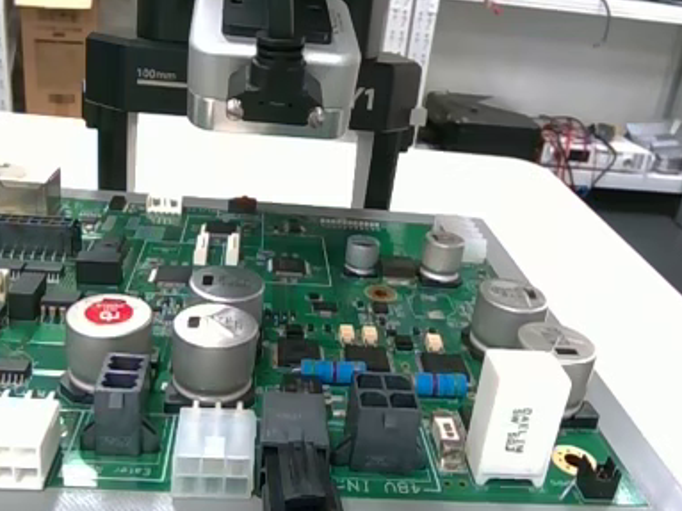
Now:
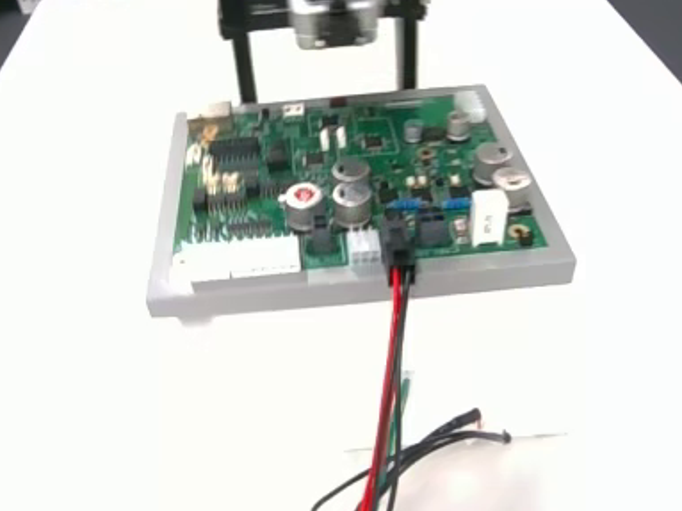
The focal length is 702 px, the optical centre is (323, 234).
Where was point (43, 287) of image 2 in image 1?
out of view
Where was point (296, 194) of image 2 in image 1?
[92, 309]
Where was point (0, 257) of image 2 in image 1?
out of view
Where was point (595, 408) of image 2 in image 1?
out of view
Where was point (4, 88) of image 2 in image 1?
out of view
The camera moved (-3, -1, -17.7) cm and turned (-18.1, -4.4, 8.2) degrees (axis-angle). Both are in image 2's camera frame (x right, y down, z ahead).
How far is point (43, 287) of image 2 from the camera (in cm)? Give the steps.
Match in image 1: out of view, so can't triangulate
Estimated depth ≈ 52.0 cm
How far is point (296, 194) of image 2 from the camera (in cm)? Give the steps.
Match in image 1: (92, 309)
Lens distortion: small
Without the rotation = (92, 309) rotated by (18.1, 4.4, -8.2) degrees = (146, 115)
Parallax in x = 146 − 296 = -150 px
Pixels from centre = 146 − 323 = -177 px
Depth = (focal length × move right − pixels from centre × move ahead) / parallax = (702 × (-3) − (-177) × (-17.7)) / (-150) = (-2106 − 3132.9) / (-150) = -5238.9 / (-150) = 34.9 cm
